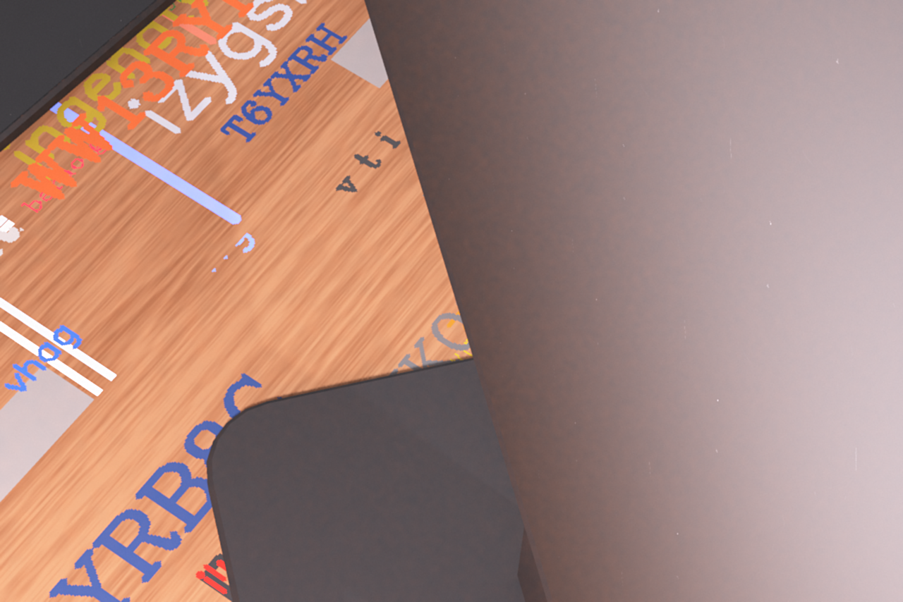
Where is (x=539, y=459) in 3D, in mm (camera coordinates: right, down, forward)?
(23, 41, 518)

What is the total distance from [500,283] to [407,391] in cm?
17.1

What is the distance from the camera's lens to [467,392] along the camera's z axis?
2.254 feet

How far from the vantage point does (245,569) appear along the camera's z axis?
25.62 inches

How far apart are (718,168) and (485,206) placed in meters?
0.205

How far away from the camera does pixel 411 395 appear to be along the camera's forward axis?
0.686 metres

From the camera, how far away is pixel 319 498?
2.181 feet

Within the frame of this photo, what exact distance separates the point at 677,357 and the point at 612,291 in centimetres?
4.1

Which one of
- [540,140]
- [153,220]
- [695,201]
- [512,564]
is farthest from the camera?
[153,220]

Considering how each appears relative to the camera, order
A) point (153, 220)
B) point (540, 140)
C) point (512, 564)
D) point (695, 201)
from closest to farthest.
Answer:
1. point (695, 201)
2. point (540, 140)
3. point (512, 564)
4. point (153, 220)

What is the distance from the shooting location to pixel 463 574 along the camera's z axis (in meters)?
0.652

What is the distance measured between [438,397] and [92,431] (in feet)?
0.387

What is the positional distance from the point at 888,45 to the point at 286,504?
44.6 cm

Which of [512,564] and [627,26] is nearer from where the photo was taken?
[627,26]

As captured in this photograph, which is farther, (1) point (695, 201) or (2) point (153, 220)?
(2) point (153, 220)

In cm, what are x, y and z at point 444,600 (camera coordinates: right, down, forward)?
(-0.2, 9.6, 64.7)

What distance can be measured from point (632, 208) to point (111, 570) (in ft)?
1.105

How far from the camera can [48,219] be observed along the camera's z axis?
730 mm

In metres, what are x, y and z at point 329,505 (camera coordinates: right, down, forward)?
(-0.040, 0.067, 0.664)

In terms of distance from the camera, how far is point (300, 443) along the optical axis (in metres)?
0.675

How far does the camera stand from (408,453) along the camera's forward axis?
2.212ft

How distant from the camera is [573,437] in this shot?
47.1 centimetres
